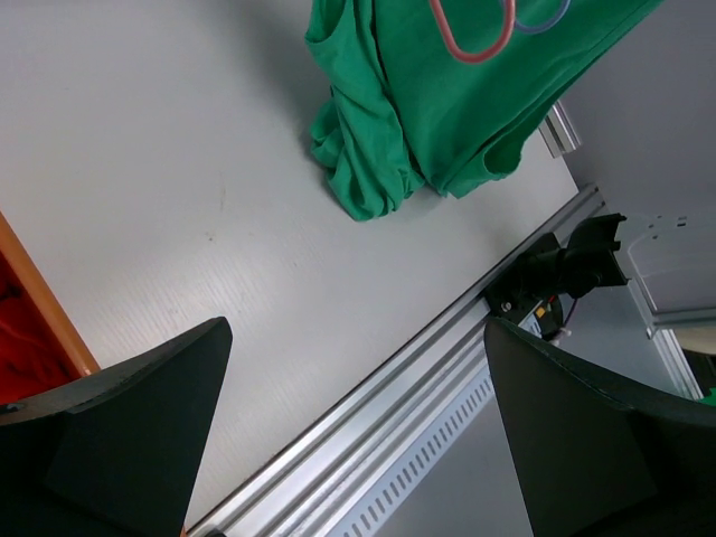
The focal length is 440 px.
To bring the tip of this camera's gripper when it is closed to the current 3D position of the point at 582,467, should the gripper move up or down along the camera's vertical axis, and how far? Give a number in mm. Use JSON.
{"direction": "down", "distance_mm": 20}

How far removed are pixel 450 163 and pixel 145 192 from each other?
31.6cm

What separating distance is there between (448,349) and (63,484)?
50.0 centimetres

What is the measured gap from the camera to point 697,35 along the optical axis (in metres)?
0.610

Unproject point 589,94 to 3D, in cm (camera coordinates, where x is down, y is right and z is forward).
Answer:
(-30.9, 39.0, 74.2)

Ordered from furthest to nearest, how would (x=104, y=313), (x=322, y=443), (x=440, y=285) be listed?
1. (x=440, y=285)
2. (x=322, y=443)
3. (x=104, y=313)

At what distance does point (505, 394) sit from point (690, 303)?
0.879 meters

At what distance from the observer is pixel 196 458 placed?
4.76 inches

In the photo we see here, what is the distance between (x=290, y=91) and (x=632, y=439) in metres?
0.490

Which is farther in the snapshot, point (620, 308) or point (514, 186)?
point (620, 308)

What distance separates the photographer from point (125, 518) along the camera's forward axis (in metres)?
0.086

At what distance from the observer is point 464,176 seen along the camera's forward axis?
0.482m

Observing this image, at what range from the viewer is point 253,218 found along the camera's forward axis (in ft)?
1.422

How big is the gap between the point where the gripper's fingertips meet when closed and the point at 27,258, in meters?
0.154

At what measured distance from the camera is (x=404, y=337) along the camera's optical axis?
508mm

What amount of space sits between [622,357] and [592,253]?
0.341 meters

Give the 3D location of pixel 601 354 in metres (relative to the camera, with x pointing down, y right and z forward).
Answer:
(0.131, 0.401, 0.726)

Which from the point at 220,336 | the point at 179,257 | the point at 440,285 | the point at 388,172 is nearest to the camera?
the point at 220,336

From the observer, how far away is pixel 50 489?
0.215 feet

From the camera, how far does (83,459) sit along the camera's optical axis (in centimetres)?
7.3

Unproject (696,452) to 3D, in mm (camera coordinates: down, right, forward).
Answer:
(23, 44, 56)

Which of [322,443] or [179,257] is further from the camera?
[322,443]

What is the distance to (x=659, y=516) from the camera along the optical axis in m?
0.066

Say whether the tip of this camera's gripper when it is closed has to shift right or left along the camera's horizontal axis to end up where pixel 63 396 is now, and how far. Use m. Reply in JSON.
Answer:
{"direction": "left", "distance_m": 0.055}

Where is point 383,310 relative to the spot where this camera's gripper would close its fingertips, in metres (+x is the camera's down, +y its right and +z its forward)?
(0.022, 0.027, 0.350)

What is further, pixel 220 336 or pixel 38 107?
pixel 38 107

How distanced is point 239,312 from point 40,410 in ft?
1.122
